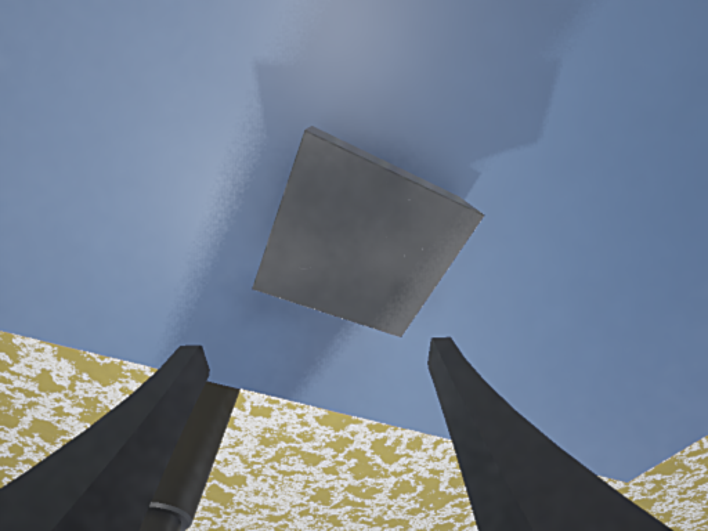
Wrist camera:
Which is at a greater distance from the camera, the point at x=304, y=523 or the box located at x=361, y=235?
point at x=304, y=523

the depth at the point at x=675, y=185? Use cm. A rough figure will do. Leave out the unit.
19

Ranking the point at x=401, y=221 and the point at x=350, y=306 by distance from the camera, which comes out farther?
point at x=350, y=306

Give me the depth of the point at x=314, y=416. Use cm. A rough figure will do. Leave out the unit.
144

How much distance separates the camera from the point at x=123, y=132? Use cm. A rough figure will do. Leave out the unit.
16

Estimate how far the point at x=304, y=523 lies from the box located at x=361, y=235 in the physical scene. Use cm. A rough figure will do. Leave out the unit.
265

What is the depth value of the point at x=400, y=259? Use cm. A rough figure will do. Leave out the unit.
16

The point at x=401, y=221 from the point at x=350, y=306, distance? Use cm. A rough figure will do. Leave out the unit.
6

